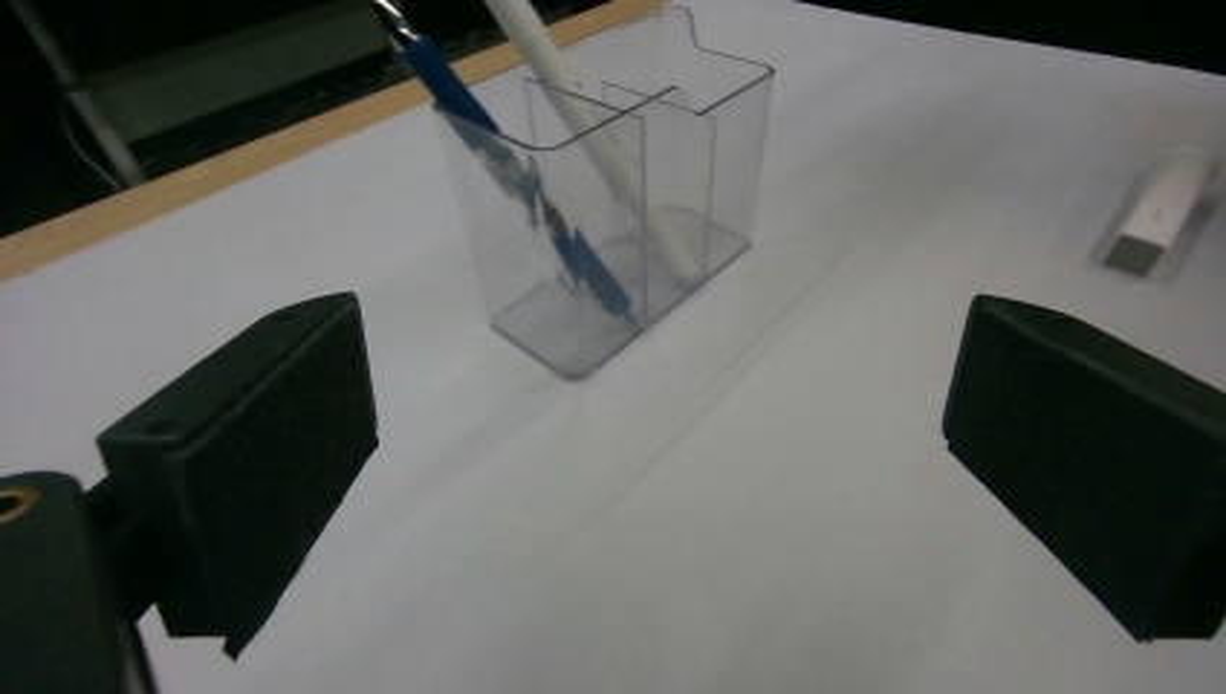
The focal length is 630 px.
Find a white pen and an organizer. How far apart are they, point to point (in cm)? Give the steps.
White pen: at (597, 146), depth ≈ 19.7 cm
Organizer: at (646, 180), depth ≈ 22.4 cm
Offset across the image ≈ 1.7 cm
Depth offset = 22.4 − 19.7 = 2.7 cm
Straight-line distance = √(offset across the image² + depth offset²) = √(1.7² + 2.7²) = 3.2 cm
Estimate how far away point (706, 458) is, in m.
0.228
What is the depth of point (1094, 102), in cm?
40.1
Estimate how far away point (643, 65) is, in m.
0.281
